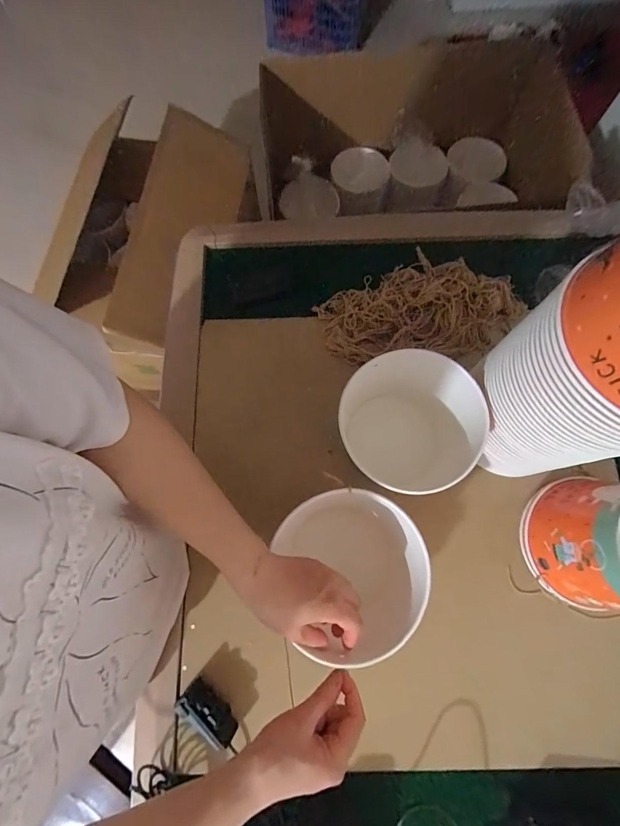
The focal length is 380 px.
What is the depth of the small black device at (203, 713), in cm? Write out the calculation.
Endpoints: (178, 698), (232, 749)
True span ≈ 8.8 cm
Apparent span = √((232 − 178)² + (749 − 698)²) = 74 px
Distance = focal length × true span / apparent span = 380 × 8.8 / 74 = 45.2 cm
